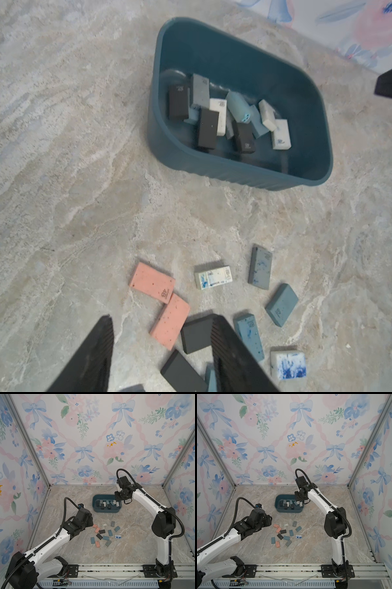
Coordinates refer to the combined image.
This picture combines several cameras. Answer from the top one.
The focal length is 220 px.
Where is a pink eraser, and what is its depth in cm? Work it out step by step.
Location: (169, 327)
Endpoints: (160, 315), (182, 327)
Size in the image = √((182 - 160)² + (327 - 315)²) = 25 px
Real size ≈ 2.5 cm
Distance from the camera = focal length × real size / size in the image = 220 × 2.5 / 25 = 22.0 cm
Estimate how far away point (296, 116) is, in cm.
33.5
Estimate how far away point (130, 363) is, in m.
0.209
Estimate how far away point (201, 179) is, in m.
0.286
